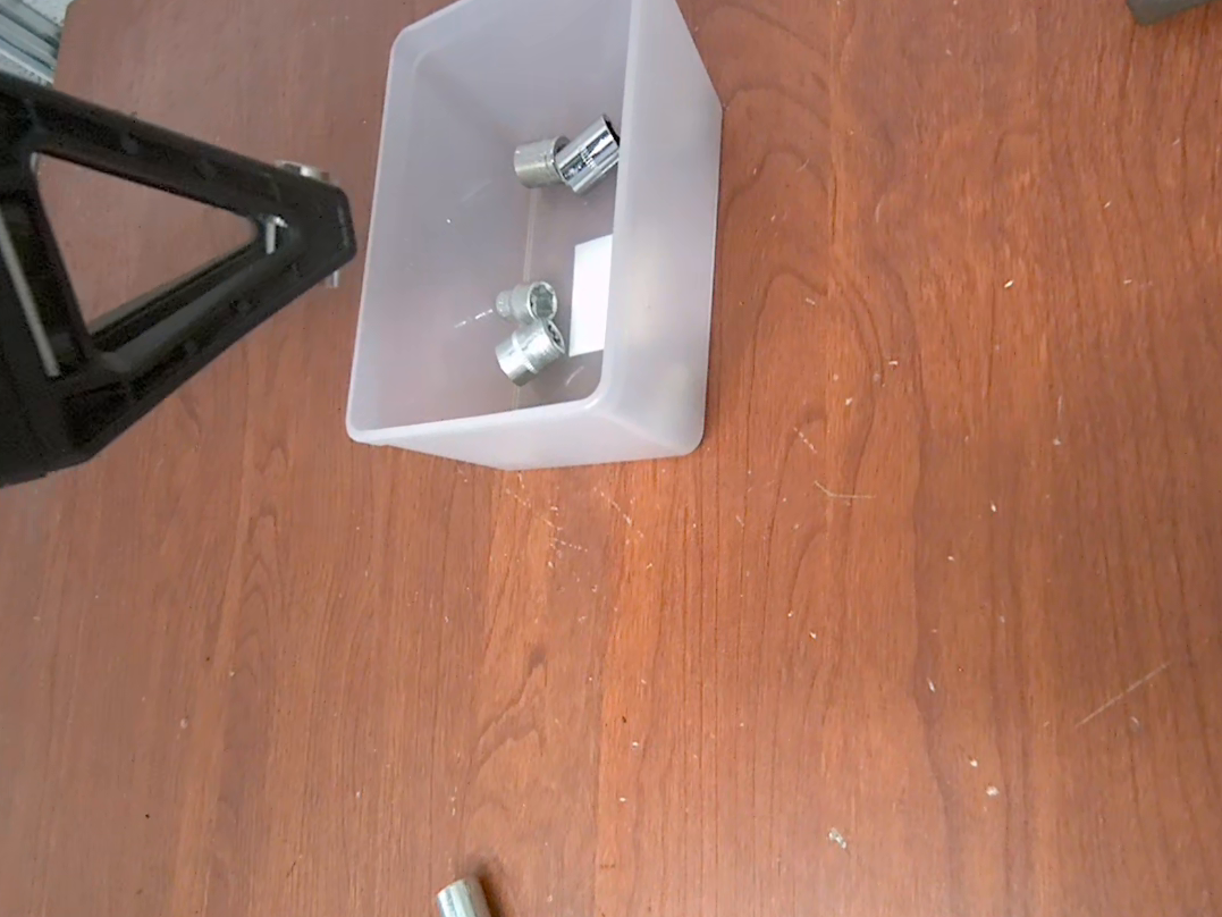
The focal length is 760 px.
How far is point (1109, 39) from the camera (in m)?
0.224
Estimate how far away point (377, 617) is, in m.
0.348
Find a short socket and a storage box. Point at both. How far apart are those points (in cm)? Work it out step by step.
Short socket: pixel (531, 346), depth ≈ 30.2 cm
Storage box: pixel (562, 48), depth ≈ 27.8 cm
Offset in the image plane ≈ 9.7 cm
Depth offset = 30.2 − 27.8 = 2.4 cm
Total distance = √(offset in the image plane² + depth offset²) = √(9.7² + 2.4²) = 10.0 cm
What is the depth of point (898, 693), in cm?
22.7
